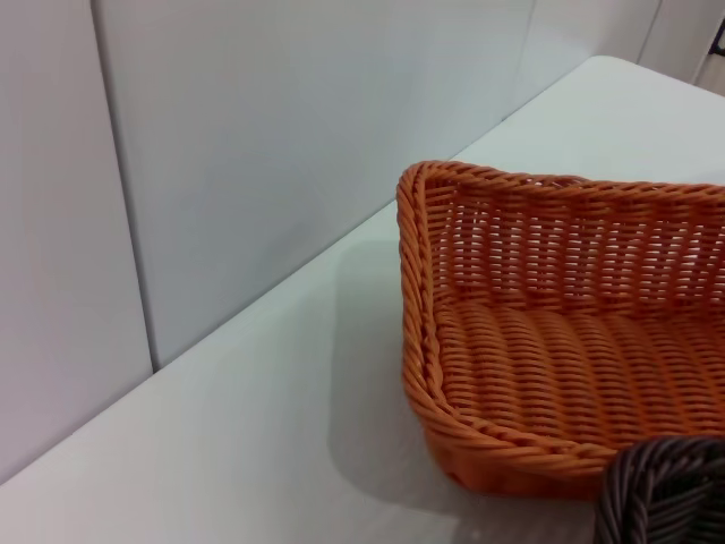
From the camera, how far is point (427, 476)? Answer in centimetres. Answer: 35.6 centimetres
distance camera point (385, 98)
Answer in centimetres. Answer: 45.3 centimetres
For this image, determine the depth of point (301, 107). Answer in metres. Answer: 0.385 metres
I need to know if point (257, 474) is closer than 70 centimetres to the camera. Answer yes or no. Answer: yes
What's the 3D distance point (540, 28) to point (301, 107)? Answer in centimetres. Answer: 31.8 centimetres
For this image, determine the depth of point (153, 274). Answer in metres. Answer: 0.352 metres
